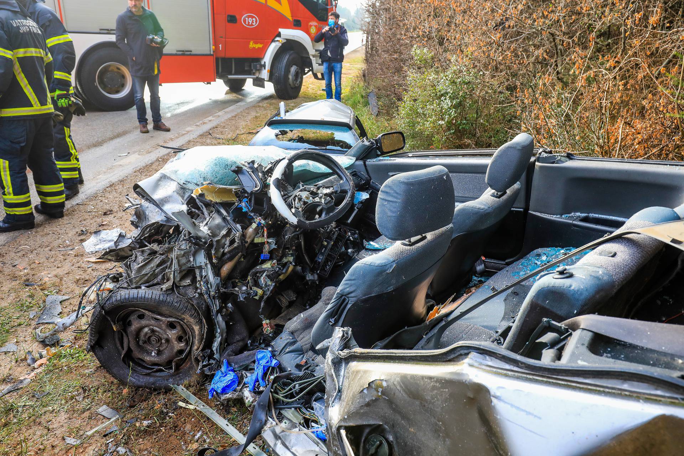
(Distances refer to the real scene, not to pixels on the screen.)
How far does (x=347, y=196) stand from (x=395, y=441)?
1.67 metres

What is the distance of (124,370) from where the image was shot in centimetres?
278

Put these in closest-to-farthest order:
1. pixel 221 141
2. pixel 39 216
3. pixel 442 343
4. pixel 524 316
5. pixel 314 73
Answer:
pixel 524 316
pixel 442 343
pixel 39 216
pixel 221 141
pixel 314 73

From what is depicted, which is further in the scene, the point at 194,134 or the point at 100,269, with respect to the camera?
the point at 194,134

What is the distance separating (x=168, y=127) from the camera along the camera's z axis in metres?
8.48

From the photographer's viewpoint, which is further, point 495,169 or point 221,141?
point 221,141

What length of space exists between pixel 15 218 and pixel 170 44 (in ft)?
21.1

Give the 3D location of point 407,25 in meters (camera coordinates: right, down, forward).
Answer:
(1.32, -4.07, 9.11)

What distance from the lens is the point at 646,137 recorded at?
4.05m

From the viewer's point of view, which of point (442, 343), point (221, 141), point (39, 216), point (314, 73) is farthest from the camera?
point (314, 73)

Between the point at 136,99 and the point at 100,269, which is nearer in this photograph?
the point at 100,269

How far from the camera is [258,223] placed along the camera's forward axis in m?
2.64

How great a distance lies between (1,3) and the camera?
4.36 meters

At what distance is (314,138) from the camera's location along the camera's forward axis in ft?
14.6

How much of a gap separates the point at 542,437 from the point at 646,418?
0.22 m

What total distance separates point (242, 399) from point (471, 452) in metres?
1.76

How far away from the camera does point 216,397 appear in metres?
2.66

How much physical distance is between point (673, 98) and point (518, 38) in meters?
2.27

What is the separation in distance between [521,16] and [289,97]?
280 inches

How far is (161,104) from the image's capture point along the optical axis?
10719 mm

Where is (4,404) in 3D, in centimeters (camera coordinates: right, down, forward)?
(-197, 103, 264)

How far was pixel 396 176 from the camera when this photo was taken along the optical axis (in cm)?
182

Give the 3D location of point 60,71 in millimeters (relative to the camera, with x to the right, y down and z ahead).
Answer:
(-3348, -1860, 5402)
